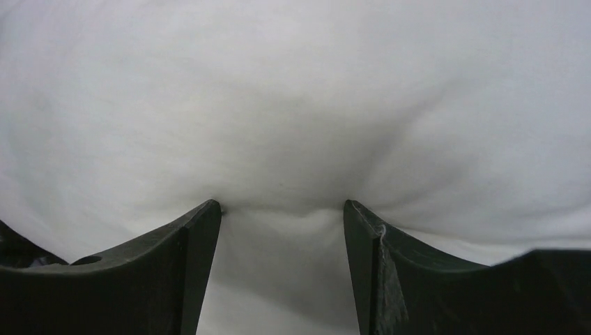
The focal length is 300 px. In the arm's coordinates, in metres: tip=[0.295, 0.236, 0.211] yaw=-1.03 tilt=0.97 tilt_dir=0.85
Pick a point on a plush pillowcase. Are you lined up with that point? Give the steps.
Plush pillowcase: pixel (281, 107)
Going straight down, the gripper lands at: (281, 206)
Gap right in the picture: about 0.008 m
Gap up in the picture: about 0.045 m
Picture right, in the arm's axes = (cos(yaw), sin(yaw)) = (cos(-1.03), sin(-1.03)) = (0.515, -0.857)
Picture up, in the arm's axes = (-sin(yaw), cos(yaw)) = (0.857, 0.515)
Move = gap right * picture right + gap up * picture up = 0.008 * (0.515, -0.857) + 0.045 * (0.857, 0.515) = (0.043, 0.016) m
Goal = tip + move = (0.295, 0.236) + (0.043, 0.016) = (0.338, 0.252) m
Length of the move = sqrt(0.043^2 + 0.016^2) = 0.046 m
Lined up (within 0.02 m)? 0.046 >= 0.02, so no
